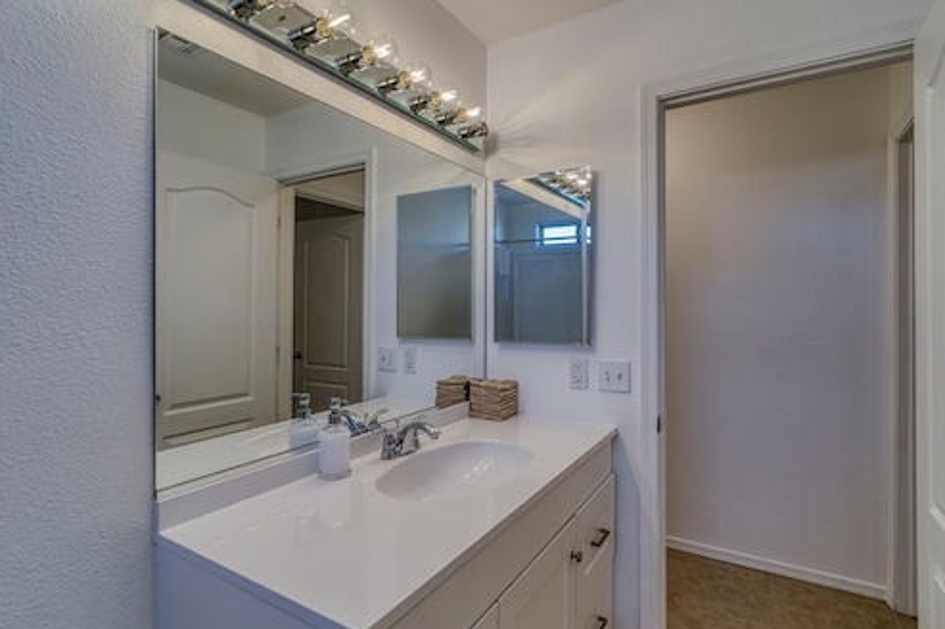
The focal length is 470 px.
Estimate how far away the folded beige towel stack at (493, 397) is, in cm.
174.9
